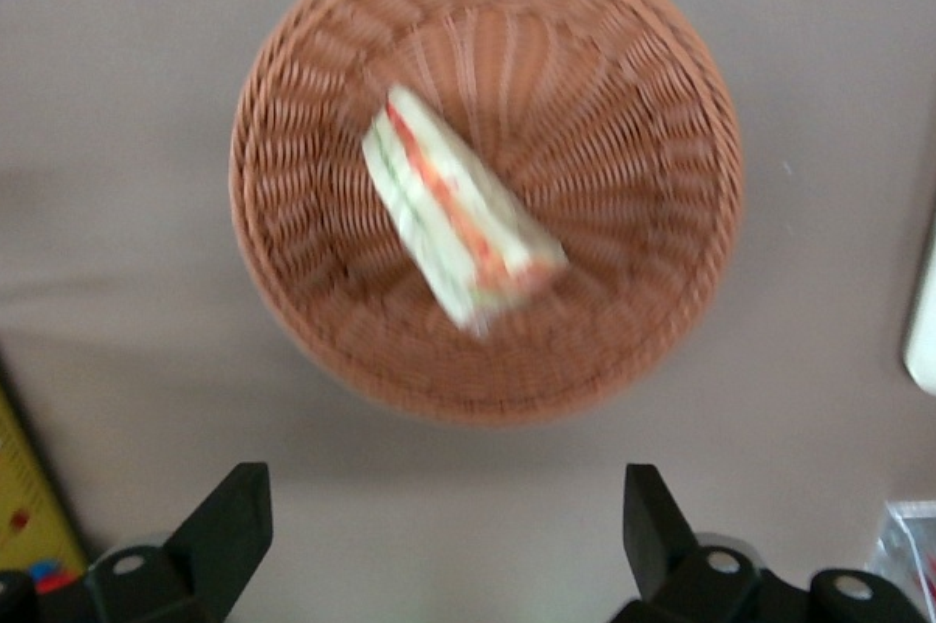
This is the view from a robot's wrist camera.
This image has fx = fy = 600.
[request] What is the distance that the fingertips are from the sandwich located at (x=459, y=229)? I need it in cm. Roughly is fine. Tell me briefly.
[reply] Distance from the claw tips to the sandwich located at (x=459, y=229) is estimated at 15 cm.
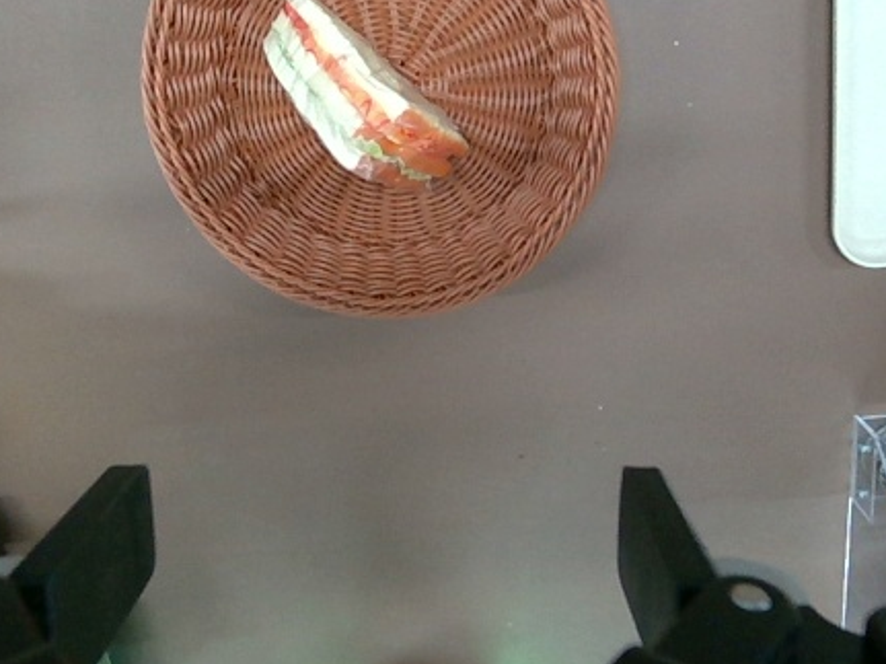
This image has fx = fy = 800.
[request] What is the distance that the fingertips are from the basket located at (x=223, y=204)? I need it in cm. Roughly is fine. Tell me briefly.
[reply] Distance from the claw tips to the basket located at (x=223, y=204) is estimated at 39 cm.
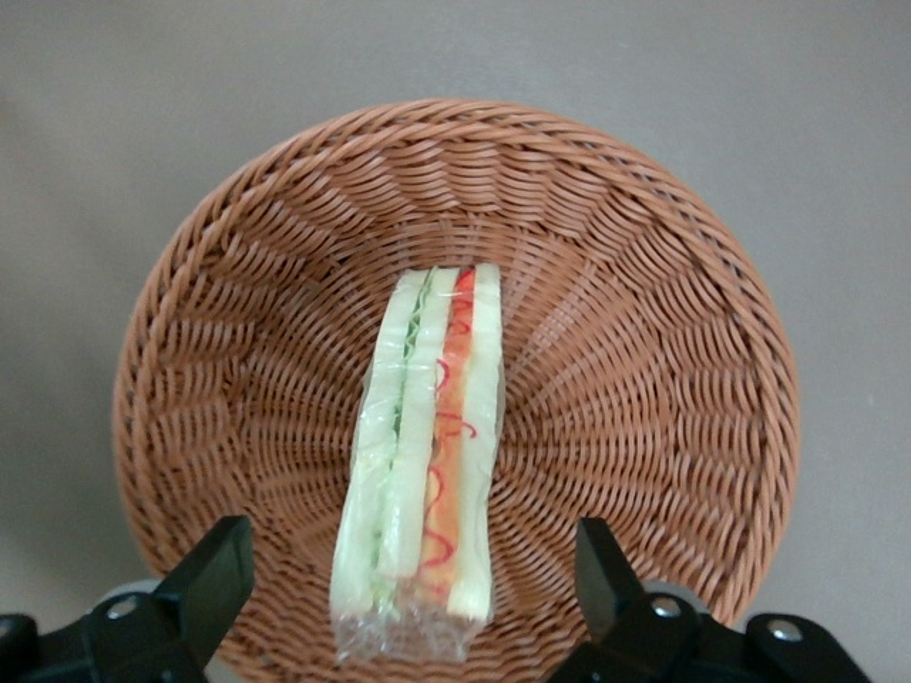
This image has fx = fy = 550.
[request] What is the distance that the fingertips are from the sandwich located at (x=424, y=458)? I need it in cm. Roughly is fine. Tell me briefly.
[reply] Distance from the claw tips to the sandwich located at (x=424, y=458) is estimated at 3 cm.
